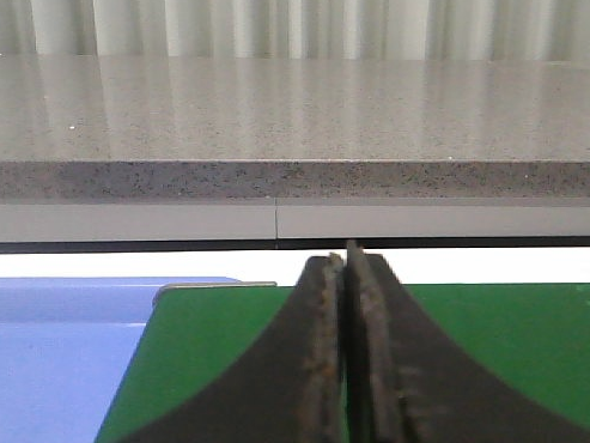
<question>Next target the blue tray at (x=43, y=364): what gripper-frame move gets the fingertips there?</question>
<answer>0.205 m to the left, 0.208 m down, 0.246 m forward</answer>
